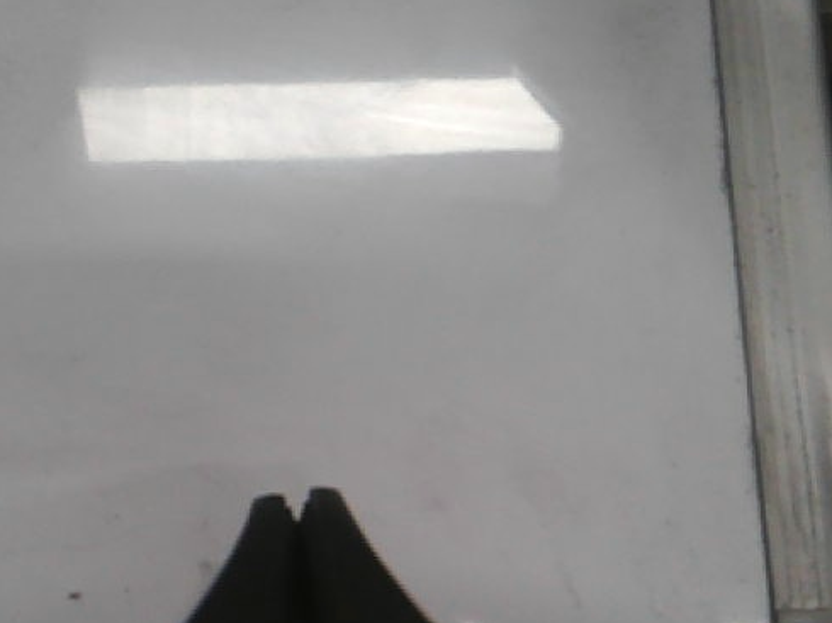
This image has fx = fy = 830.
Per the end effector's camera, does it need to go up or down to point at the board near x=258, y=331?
Up

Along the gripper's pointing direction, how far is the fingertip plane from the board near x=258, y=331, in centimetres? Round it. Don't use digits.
Five centimetres

